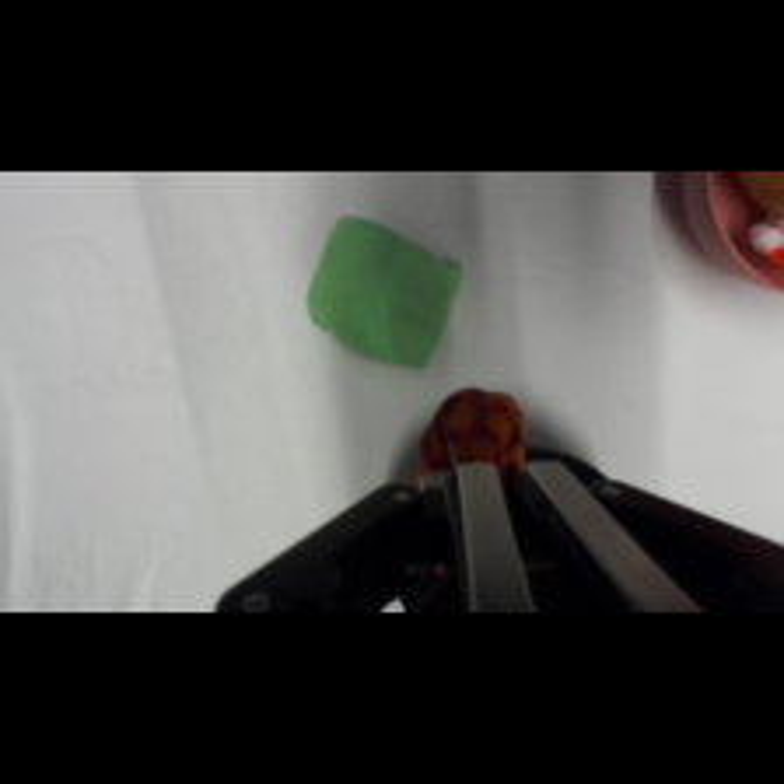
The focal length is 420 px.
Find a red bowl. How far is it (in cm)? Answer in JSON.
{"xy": [712, 190], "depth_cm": 24.4}
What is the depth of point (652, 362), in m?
0.326
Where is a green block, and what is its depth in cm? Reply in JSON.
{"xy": [379, 292], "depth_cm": 28.9}
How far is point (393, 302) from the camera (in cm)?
29.3
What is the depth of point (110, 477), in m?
0.357
